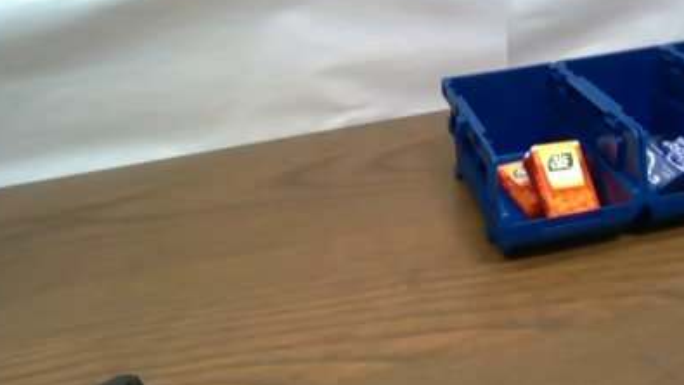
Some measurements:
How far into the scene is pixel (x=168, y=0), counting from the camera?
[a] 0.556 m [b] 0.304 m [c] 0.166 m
[a]
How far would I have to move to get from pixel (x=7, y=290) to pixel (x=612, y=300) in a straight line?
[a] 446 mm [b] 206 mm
[a]
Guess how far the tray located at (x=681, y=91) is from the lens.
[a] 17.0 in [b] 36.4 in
[a]
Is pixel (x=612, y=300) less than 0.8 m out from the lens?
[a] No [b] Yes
[b]
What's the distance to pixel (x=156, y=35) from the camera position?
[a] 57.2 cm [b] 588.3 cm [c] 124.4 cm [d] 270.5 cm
[a]
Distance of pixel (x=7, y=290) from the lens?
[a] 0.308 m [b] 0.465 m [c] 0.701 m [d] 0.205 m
[b]
